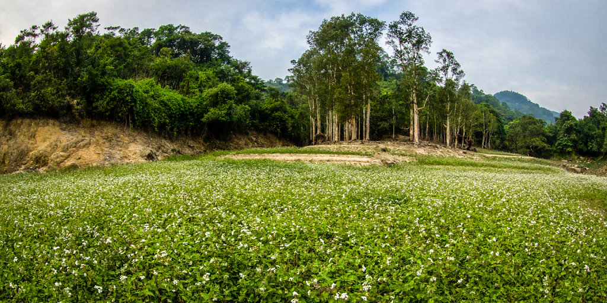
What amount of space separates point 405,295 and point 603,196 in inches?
529

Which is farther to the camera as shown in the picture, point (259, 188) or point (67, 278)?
point (259, 188)

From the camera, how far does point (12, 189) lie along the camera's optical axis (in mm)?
12883

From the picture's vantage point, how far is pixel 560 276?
5195 millimetres

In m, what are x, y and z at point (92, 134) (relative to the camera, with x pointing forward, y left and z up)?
(23.92, 17.01, 1.41)

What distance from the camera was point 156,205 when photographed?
8867 millimetres

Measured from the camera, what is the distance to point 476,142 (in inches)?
3091

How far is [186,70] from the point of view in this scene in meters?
41.9

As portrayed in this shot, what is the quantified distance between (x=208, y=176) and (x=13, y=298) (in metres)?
9.87

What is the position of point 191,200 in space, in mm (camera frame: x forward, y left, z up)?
(9305, 3508, -1554)

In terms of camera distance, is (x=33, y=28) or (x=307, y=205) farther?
(x=33, y=28)

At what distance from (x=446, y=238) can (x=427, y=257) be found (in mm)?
1404

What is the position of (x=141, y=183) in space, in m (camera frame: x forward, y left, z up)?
(12.23, 6.69, -1.33)

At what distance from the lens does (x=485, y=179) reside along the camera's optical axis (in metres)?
15.2

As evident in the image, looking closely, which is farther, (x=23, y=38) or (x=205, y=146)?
(x=205, y=146)

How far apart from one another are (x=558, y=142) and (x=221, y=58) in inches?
2861

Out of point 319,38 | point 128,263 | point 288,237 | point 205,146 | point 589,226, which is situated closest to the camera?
point 128,263

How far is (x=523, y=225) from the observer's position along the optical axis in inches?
297

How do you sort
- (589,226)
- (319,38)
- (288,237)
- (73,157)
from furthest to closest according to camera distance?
(319,38) > (73,157) > (589,226) > (288,237)

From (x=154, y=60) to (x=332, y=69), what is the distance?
1010 inches

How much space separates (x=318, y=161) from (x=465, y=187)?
12689mm

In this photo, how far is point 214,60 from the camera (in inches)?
2157

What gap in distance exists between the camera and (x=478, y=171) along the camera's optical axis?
67.4ft
